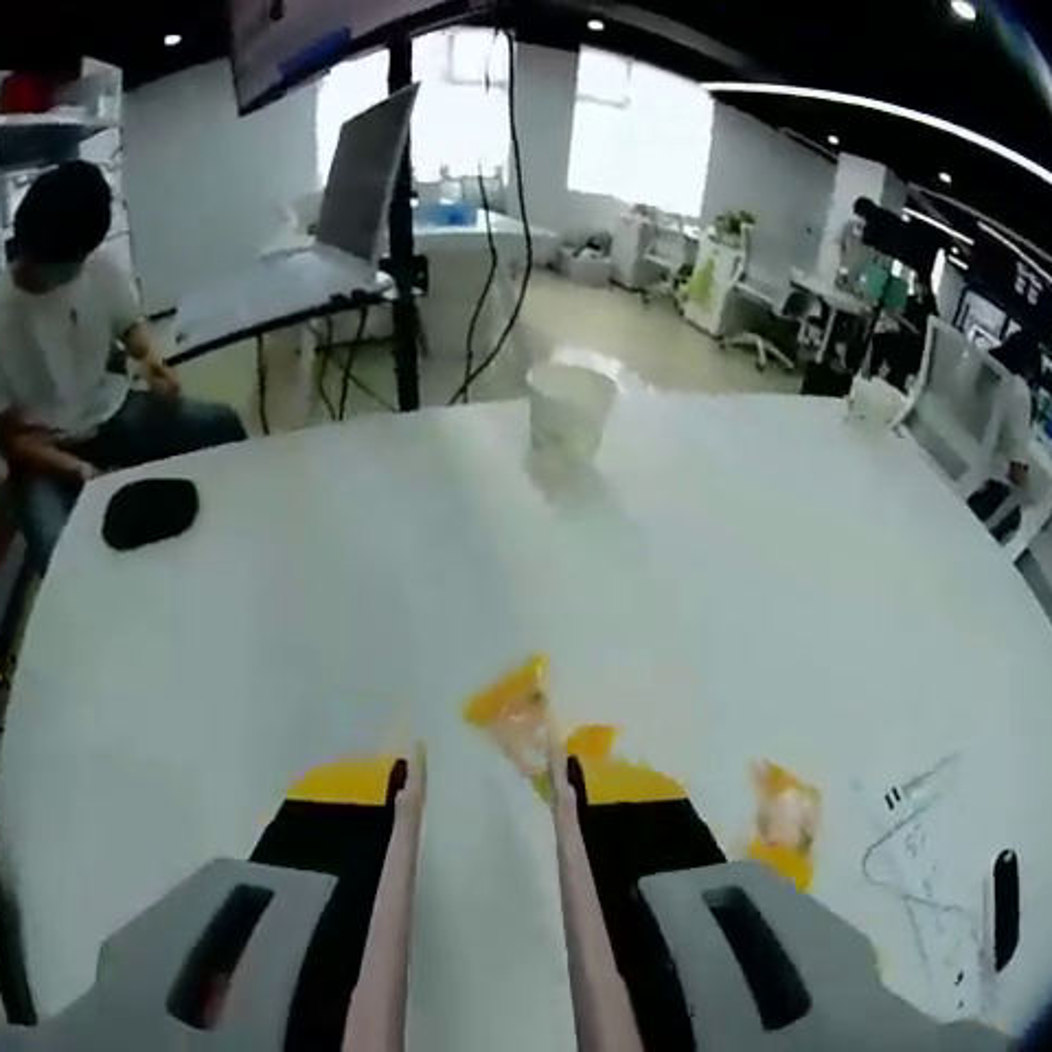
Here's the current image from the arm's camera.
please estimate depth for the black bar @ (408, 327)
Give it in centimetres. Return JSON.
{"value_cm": 65.1}
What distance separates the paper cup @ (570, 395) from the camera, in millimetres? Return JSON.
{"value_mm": 337}
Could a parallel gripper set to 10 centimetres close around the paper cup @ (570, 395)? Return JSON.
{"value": true}
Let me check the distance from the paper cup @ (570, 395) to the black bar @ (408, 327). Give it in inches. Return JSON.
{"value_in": 16.7}
